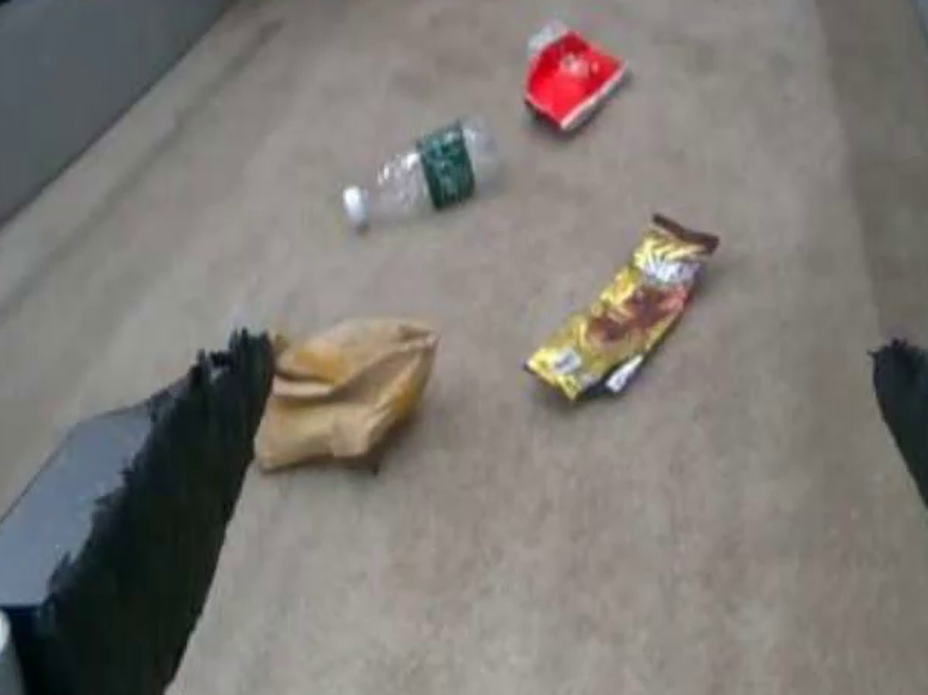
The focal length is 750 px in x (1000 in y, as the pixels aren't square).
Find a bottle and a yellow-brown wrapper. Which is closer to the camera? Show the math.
Bottle: at (424, 175), depth ≈ 85.7 cm
Yellow-brown wrapper: at (627, 308), depth ≈ 68.4 cm
Comparison: 68.4 < 85.7
Closer: yellow-brown wrapper
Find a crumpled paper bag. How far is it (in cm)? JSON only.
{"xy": [342, 391], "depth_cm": 62.0}
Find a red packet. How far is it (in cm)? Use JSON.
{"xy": [571, 78], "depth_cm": 95.2}
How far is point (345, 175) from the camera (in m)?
0.983
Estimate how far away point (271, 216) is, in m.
0.945
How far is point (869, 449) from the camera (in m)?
0.549
